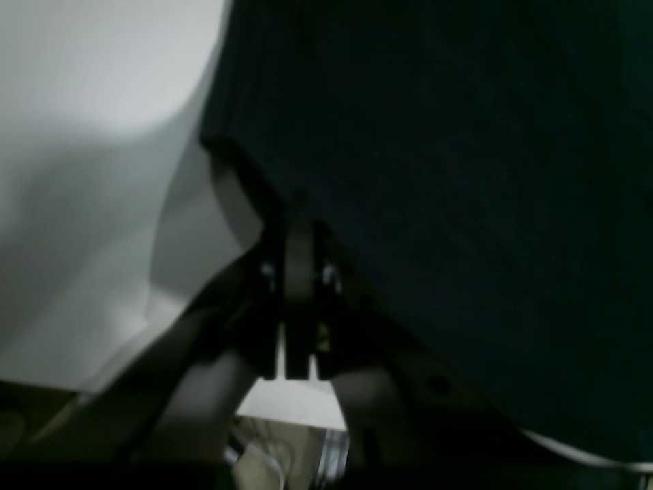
The surface at <382, 195> and the surface at <65, 335>: distance? Reply in plain English.
=> approx 14.8 centimeters
How far from the camera would you say the surface at <382, 195> is? Reply in plain English.
=> Somewhere near 17.1 centimeters.
please estimate depth for the surface at <65, 335>
Reply in plain English.
=> Around 14.2 centimeters.
How far apart are the surface at <365, 67> and the surface at <446, 81> in real space, point to point? Reply in plain English.
=> 4.1 centimeters
If I drew a straight line from the surface at <433, 250> to the surface at <281, 399>, how long would it be? Reply in plain English.
=> They're about 9.6 centimeters apart.
What's the distance from my viewpoint to the surface at <365, 67>? Reply in plain English.
=> Roughly 17.3 centimeters from the viewpoint.
How far does the surface at <433, 250> lie from the point of view of this shot? Reply in plain English.
=> Around 17.4 centimeters.
What's the distance from my viewpoint to the surface at <281, 399>? Reply in plain English.
=> The depth is 16.4 centimeters.
